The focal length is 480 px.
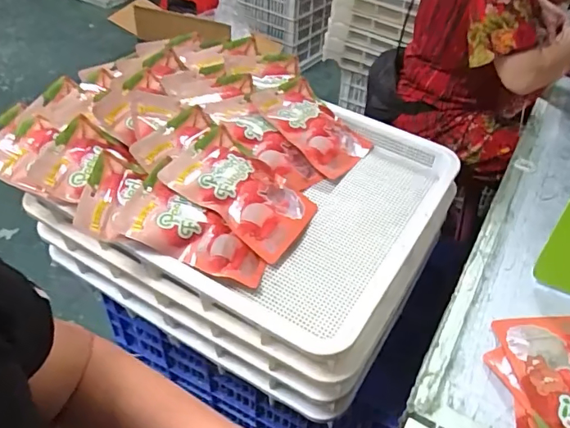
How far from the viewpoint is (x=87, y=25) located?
8.563 ft

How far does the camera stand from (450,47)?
3.033 feet

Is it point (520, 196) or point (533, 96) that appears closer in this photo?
point (520, 196)

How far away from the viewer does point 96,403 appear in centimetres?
40.5

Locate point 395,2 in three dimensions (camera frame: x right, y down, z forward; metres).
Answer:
(0.326, -0.626, 1.376)

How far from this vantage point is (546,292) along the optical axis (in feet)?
2.194

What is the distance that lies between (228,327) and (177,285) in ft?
0.335

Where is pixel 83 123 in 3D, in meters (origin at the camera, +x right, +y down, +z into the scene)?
(-0.319, -0.145, 0.796)

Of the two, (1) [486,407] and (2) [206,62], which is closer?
(1) [486,407]

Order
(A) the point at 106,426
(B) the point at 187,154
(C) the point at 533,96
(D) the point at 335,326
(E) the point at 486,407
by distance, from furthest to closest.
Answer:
(C) the point at 533,96, (B) the point at 187,154, (D) the point at 335,326, (E) the point at 486,407, (A) the point at 106,426

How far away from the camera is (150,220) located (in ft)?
2.290

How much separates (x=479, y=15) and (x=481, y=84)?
0.698 ft

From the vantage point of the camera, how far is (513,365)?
0.569 meters

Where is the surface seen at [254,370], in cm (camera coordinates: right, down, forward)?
(-4.5, 23.6, 74.6)

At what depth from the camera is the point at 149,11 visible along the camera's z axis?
6.580 feet

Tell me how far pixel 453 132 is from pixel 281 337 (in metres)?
0.681

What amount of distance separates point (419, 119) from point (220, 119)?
48.3 centimetres

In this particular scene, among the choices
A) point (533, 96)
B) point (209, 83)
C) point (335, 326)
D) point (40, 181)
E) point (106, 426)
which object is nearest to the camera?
point (106, 426)

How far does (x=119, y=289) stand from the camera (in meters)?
0.857

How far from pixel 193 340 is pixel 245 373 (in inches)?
4.02

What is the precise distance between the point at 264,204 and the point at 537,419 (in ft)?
1.534

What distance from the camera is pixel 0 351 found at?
271mm

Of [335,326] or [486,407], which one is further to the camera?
[335,326]
